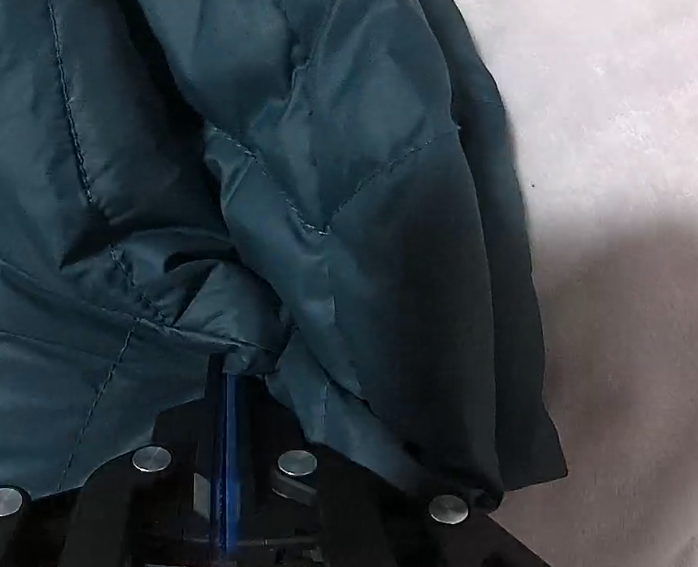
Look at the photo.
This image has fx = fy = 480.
Q1. The surface at (172, 450) is how far from the surface at (476, 405)?
A1. 5.7 centimetres

Q2. The surface at (465, 443) is how far from the surface at (512, 292)?
A2. 3.4 centimetres

Q3. The surface at (456, 266) is how far from the surface at (207, 429)?
A3. 5.5 centimetres

Q4. What's farther from the viewpoint: the surface at (207, 429) or the surface at (247, 301)?
A4. the surface at (247, 301)

Q5. How far into the scene is the surface at (456, 266), counting from the camera?
A5. 8.7 centimetres

Q6. What depth does the camera see the surface at (476, 405) at?
A6. 8.9 centimetres

